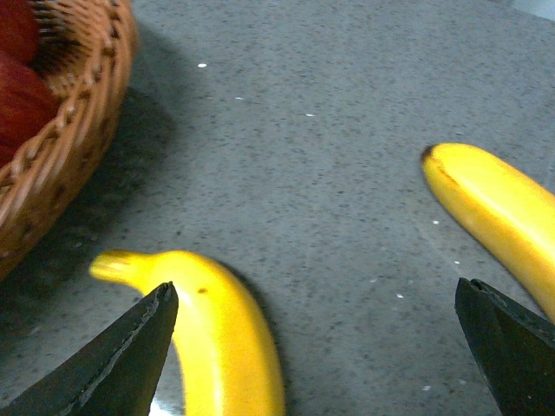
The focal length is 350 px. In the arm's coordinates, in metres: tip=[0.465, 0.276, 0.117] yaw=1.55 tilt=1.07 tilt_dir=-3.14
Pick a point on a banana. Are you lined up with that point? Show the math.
Banana: pixel (222, 338)
Going straight down, the gripper lands at: (299, 345)
Offset right in the image ≈ -0.032 m
Offset up in the image ≈ -0.005 m, after correcting for the viewing angle (in raw pixels, the point is above the landing spot)
Image right, in the arm's axes = (cos(yaw), sin(yaw)) = (cos(1.55), sin(1.55)) = (0.021, 1.000)
Image up, in the arm's axes = (-sin(yaw), cos(yaw)) = (-1.000, 0.021)
Move = offset right · image right + offset up · image up = -0.032 · (0.021, 1.000) + (-0.005) · (-1.000, 0.021) = (0.004, -0.032) m
New position = tip + move = (0.465, 0.276) + (0.004, -0.032) = (0.469, 0.244) m
Distance to move = √(0.004² + (-0.032)²) = 0.032 m
Lined up (within 0.02 m)? 0.032 ≥ 0.02, so no
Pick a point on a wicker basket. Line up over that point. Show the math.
Wicker basket: pixel (83, 35)
Going straight down, the gripper lands at: (299, 345)
Offset right in the image ≈ -0.140 m
Offset up in the image ≈ 0.186 m
Image right, in the arm's axes = (cos(yaw), sin(yaw)) = (cos(1.55), sin(1.55)) = (0.021, 1.000)
Image up, in the arm's axes = (-sin(yaw), cos(yaw)) = (-1.000, 0.021)
Move = offset right · image right + offset up · image up = -0.140 · (0.021, 1.000) + 0.186 · (-1.000, 0.021) = (-0.189, -0.136) m
New position = tip + move = (0.465, 0.276) + (-0.189, -0.136) = (0.276, 0.140) m
Distance to move = √((-0.189)² + (-0.136)²) = 0.233 m
Lined up before moving (within 0.02 m)? 0.233 ≥ 0.02, so no
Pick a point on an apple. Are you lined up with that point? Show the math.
Apple: pixel (18, 26)
Going straight down, the gripper lands at: (299, 345)
Offset right in the image ≈ -0.163 m
Offset up in the image ≈ 0.166 m
Image right, in the arm's axes = (cos(yaw), sin(yaw)) = (cos(1.55), sin(1.55)) = (0.021, 1.000)
Image up, in the arm's axes = (-sin(yaw), cos(yaw)) = (-1.000, 0.021)
Move = offset right · image right + offset up · image up = -0.163 · (0.021, 1.000) + 0.166 · (-1.000, 0.021) = (-0.169, -0.160) m
New position = tip + move = (0.465, 0.276) + (-0.169, -0.160) = (0.296, 0.116) m
Distance to move = √((-0.169)² + (-0.160)²) = 0.233 m
Lined up (within 0.02 m)? 0.233 ≥ 0.02, so no
